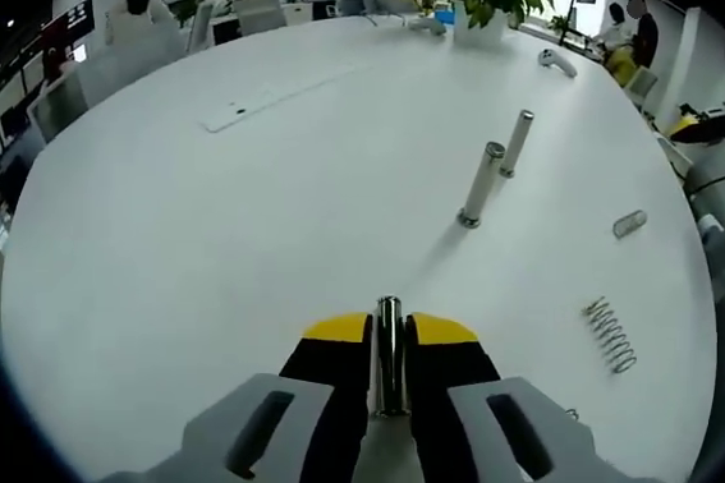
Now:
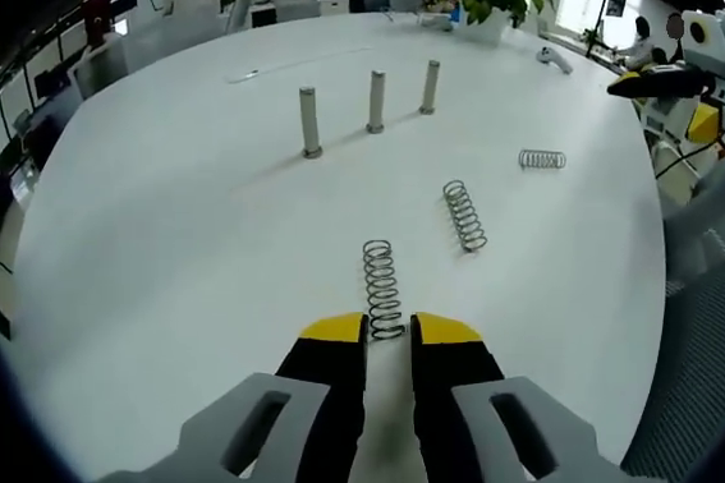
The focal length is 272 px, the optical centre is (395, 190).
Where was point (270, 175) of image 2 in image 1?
hidden
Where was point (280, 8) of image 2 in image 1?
[243, 18]
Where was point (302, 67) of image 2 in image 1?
[304, 99]
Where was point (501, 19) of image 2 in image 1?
[502, 21]
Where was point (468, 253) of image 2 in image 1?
[615, 369]
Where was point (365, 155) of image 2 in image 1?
[480, 271]
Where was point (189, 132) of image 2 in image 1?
[172, 237]
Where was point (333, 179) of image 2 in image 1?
hidden
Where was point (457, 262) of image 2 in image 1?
[610, 384]
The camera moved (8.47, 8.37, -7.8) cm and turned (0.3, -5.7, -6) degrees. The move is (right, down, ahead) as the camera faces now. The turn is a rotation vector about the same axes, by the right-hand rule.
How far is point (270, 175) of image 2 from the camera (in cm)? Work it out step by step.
In image 1: hidden, so can't triangulate
Estimated depth ≈ 19.4 cm
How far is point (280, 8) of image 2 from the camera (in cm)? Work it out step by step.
In image 1: (243, 18)
Lens distortion: too large to triangulate
Estimated depth ≈ 174.1 cm
